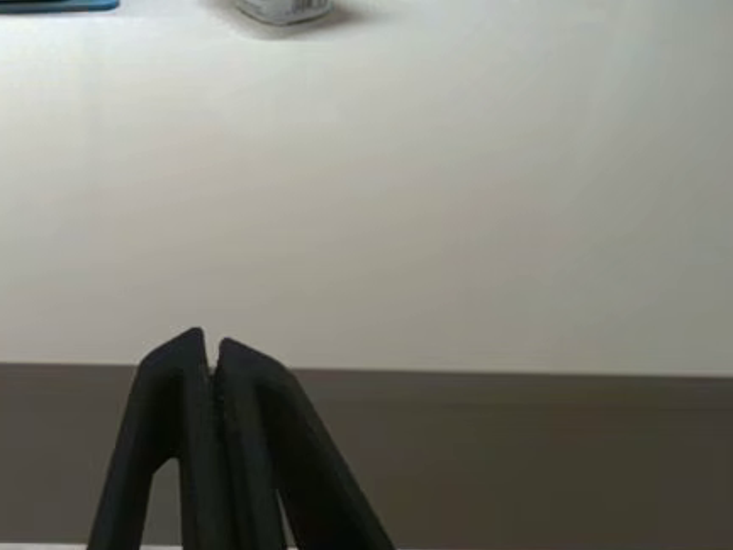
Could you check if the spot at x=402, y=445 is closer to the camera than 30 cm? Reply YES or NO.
NO
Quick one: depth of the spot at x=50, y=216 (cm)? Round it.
43
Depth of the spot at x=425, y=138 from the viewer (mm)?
520
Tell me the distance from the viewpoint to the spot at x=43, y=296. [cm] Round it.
39
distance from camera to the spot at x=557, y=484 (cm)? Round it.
43
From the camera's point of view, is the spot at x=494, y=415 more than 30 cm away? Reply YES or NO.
YES
